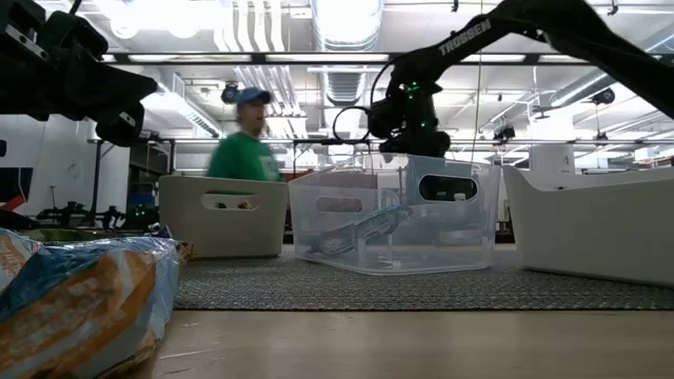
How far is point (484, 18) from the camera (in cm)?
57.1
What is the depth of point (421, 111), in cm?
63.0
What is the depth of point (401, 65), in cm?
64.2
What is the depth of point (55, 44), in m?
0.362
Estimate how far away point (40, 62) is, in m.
0.326
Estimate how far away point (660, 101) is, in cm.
41.8
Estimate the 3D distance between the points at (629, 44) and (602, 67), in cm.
4.0
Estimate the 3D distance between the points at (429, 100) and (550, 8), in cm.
22.0
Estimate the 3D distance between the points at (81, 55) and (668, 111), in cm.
67.6
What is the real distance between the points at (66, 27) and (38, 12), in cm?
7.5
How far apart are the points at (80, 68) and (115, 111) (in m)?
0.049
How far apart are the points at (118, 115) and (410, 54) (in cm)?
49.3
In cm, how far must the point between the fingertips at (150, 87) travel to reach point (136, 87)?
1.3
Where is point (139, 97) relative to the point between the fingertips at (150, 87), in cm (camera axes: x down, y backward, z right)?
1.0, -0.2, -1.2
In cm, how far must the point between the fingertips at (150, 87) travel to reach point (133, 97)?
2.0
